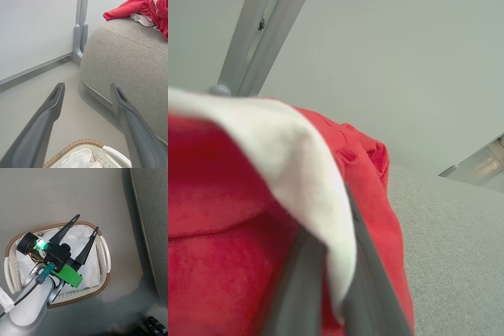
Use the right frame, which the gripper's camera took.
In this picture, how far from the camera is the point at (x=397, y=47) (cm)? 48.9
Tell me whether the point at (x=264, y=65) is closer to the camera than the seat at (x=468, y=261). nope
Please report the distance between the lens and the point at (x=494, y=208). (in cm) 50.7
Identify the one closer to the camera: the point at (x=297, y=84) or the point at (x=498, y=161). point at (x=297, y=84)
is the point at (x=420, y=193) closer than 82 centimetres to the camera yep
